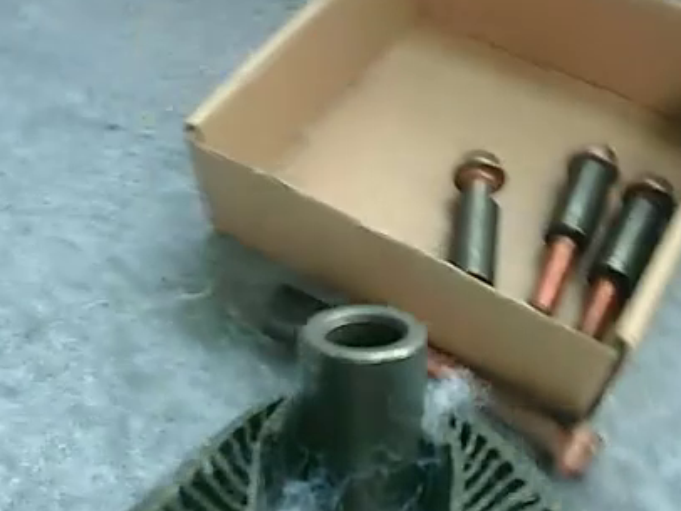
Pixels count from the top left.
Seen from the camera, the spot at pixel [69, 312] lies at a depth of 10 in.
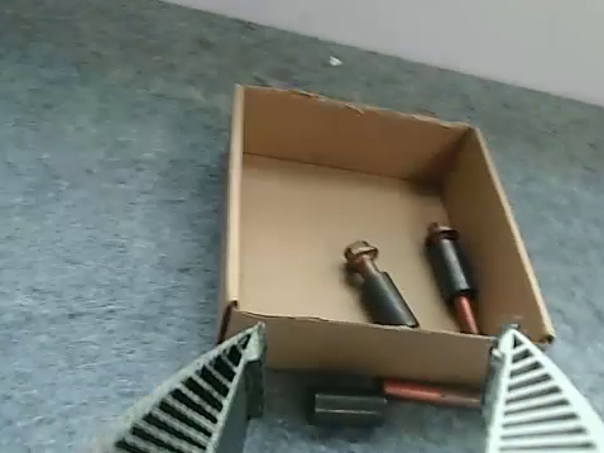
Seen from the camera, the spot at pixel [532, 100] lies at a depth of 20 in.
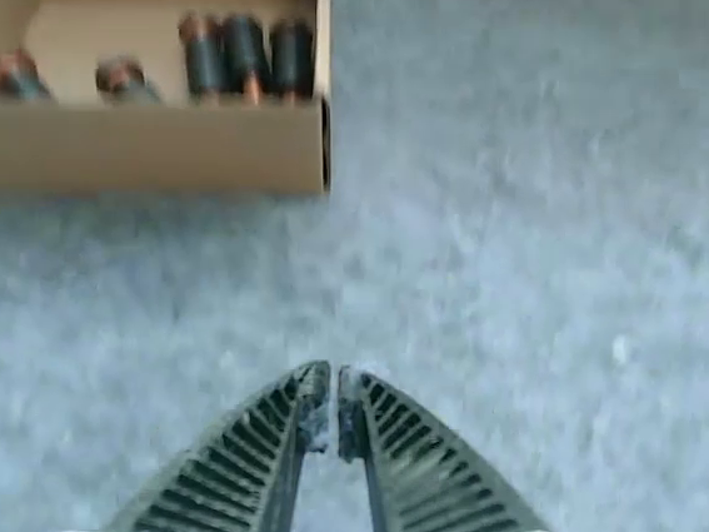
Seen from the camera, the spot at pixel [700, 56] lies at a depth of 11 in.
